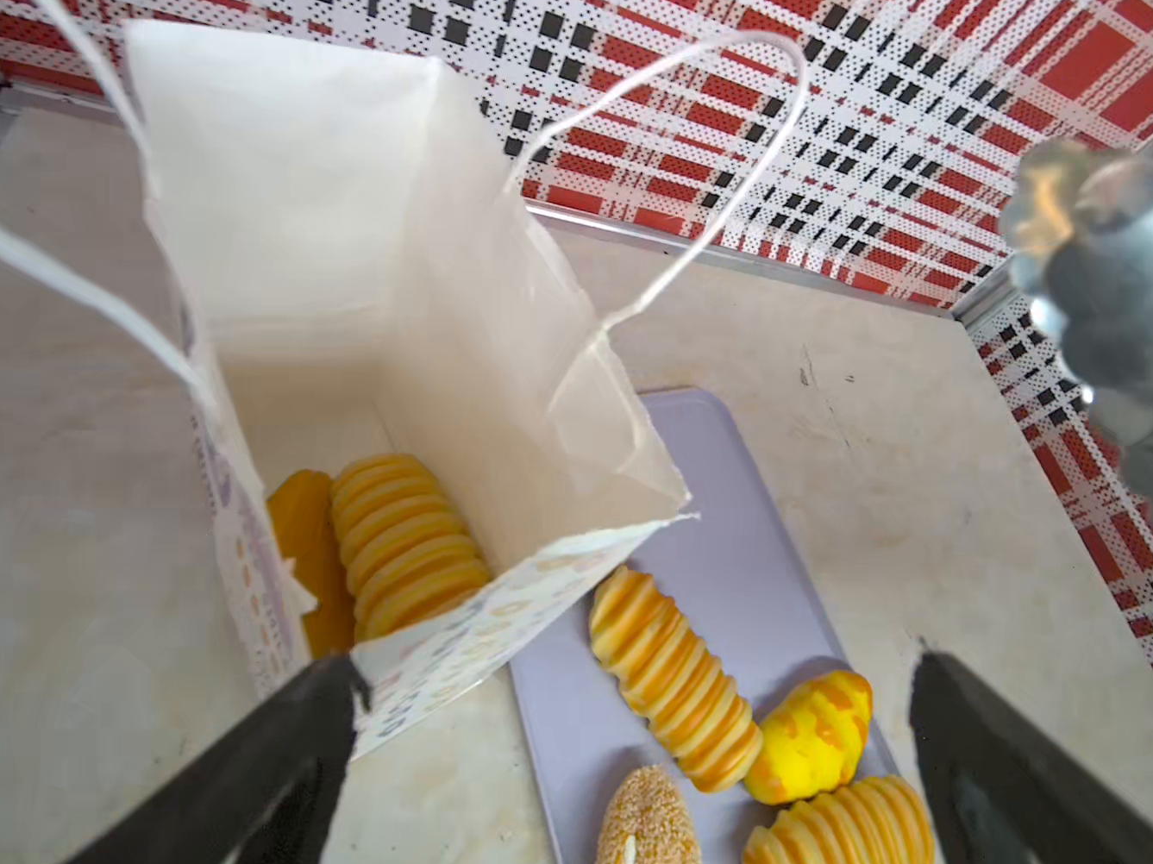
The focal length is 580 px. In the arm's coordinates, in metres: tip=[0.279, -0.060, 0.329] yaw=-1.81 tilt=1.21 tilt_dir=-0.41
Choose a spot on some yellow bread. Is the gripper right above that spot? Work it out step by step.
Yellow bread: at (651, 652)
Spot straight below the gripper: (394, 836)
Error right in the picture ≈ 0.138 m
Error up in the picture ≈ 0.090 m
Picture right, in the arm's axes = (cos(yaw), sin(yaw)) = (cos(-1.81), sin(-1.81)) = (-0.237, -0.972)
Picture up, in the arm's axes = (-sin(yaw), cos(yaw)) = (0.972, -0.237)
Move = error right × picture right + error up × picture up = 0.138 × (-0.237, -0.972) + 0.090 × (0.972, -0.237) = (0.055, -0.155) m
Target = tip + move = (0.279, -0.060) + (0.055, -0.155) = (0.334, -0.215) m
Length of the move = √(0.055² + (-0.155)²) = 0.164 m
Lined up (within 0.02 m)? 0.164 ≥ 0.02, so no
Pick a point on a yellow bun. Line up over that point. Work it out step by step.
Yellow bun: at (646, 821)
Spot straight below the gripper: (394, 836)
Error right in the picture ≈ 0.131 m
Error up in the picture ≈ 0.005 m
Picture right, in the arm's axes = (cos(yaw), sin(yaw)) = (cos(-1.81), sin(-1.81)) = (-0.237, -0.972)
Picture up, in the arm's axes = (-sin(yaw), cos(yaw)) = (0.972, -0.237)
Move = error right × picture right + error up × picture up = 0.131 × (-0.237, -0.972) + 0.005 × (0.972, -0.237) = (-0.026, -0.129) m
Target = tip + move = (0.279, -0.060) + (-0.026, -0.129) = (0.253, -0.189) m
Length of the move = √((-0.026)² + (-0.129)²) = 0.132 m
Lined up before the move (within 0.02 m)? 0.132 ≥ 0.02, so no
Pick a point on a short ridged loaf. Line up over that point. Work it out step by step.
Short ridged loaf: at (410, 554)
Spot straight below the gripper: (394, 836)
Error right in the picture ≈ -0.028 m, after correcting for the viewing angle (in raw pixels, the point is right of the landing spot)
Error up in the picture ≈ 0.111 m
Picture right, in the arm's axes = (cos(yaw), sin(yaw)) = (cos(-1.81), sin(-1.81)) = (-0.237, -0.972)
Picture up, in the arm's axes = (-sin(yaw), cos(yaw)) = (0.972, -0.237)
Move = error right × picture right + error up × picture up = -0.028 × (-0.237, -0.972) + 0.111 × (0.972, -0.237) = (0.115, 0.001) m
Target = tip + move = (0.279, -0.060) + (0.115, 0.001) = (0.394, -0.059) m
Length of the move = √(0.115² + 0.001²) = 0.115 m
Lined up before the move (within 0.02 m)? 0.115 ≥ 0.02, so no
